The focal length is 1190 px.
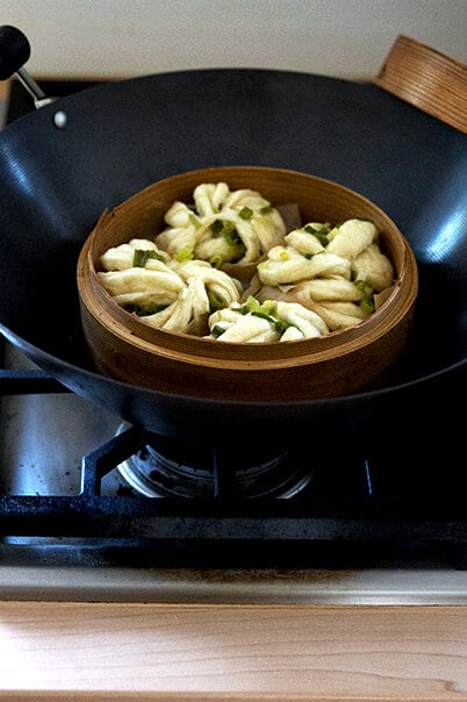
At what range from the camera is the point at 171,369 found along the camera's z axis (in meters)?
0.77

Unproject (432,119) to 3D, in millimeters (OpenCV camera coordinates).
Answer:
(172, -199, 1009)

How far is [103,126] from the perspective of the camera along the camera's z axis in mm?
1017

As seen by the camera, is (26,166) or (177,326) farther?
(26,166)

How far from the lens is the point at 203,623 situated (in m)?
0.74

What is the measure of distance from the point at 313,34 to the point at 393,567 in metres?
0.68

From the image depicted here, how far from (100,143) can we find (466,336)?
1.19ft

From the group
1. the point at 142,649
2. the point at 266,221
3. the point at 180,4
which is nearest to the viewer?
the point at 142,649

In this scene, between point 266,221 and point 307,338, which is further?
point 266,221

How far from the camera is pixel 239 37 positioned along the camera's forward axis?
1.26 m

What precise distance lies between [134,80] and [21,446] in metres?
0.35

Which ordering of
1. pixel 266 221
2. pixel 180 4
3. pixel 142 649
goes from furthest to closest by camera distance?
pixel 180 4
pixel 266 221
pixel 142 649

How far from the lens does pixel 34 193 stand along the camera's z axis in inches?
37.8

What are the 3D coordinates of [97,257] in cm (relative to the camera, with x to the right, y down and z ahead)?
(-10, -7, 89)

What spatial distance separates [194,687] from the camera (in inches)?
27.6

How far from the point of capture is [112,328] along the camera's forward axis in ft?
2.62

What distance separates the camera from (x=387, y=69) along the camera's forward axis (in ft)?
3.36

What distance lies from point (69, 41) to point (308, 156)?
14.0 inches

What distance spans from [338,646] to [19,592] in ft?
0.66

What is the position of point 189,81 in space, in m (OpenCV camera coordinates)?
(-0.04, -0.24, 1.03)

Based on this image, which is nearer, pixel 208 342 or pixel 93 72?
pixel 208 342

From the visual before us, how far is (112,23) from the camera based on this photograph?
1243 mm

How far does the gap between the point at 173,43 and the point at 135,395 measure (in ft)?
2.17
